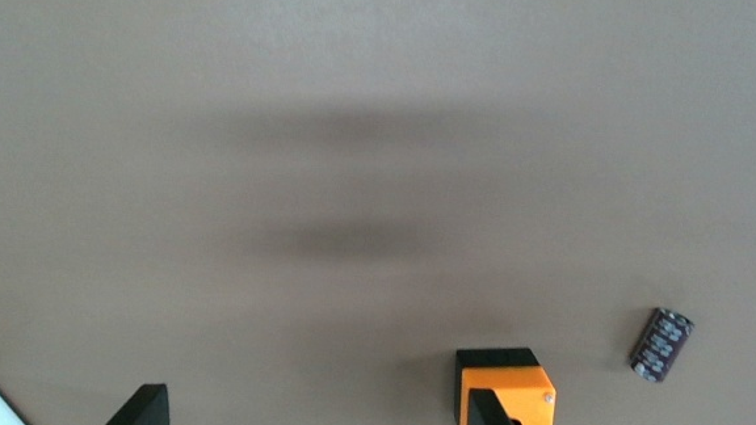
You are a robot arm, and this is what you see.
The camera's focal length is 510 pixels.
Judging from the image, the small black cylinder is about 66 millimeters long.
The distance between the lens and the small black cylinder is 449 millimeters.
